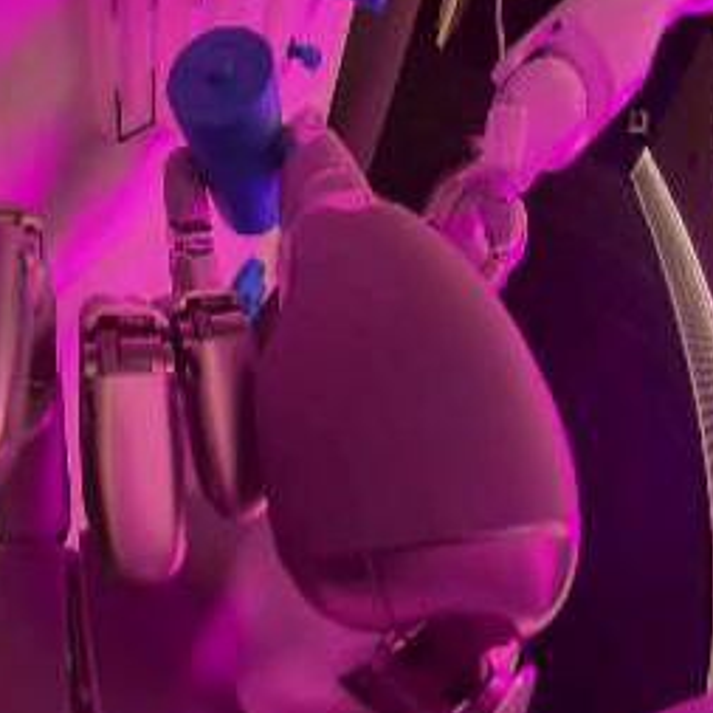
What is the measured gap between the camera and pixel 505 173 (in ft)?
1.092

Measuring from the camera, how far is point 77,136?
9.4 centimetres

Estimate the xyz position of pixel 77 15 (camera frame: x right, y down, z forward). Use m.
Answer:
(-0.080, -0.079, 0.070)

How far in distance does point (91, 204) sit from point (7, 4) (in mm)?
72

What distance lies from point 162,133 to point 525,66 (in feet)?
1.154

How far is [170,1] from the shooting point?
89mm

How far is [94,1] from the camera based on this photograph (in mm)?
71

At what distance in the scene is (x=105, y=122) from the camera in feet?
0.326

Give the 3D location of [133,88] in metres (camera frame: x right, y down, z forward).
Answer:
(-0.073, -0.070, 0.097)

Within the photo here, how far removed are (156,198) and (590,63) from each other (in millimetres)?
410

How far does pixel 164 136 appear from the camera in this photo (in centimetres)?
13.7

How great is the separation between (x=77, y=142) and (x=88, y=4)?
39mm

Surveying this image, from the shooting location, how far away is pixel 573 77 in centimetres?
30.7

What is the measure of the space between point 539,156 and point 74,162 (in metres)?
0.372

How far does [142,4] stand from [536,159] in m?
0.351

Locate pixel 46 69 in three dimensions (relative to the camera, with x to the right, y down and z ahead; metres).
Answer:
(-0.088, -0.064, 0.070)

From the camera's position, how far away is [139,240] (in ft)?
0.507

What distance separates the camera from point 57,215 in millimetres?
101
